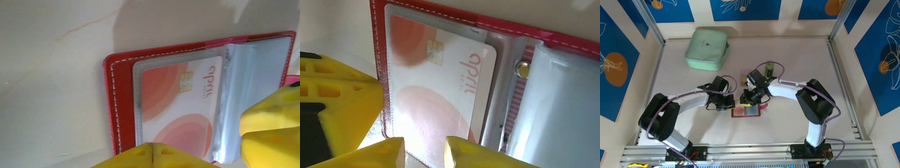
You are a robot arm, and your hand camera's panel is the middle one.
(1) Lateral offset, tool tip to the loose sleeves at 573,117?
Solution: Estimate: 0.046 m to the right.
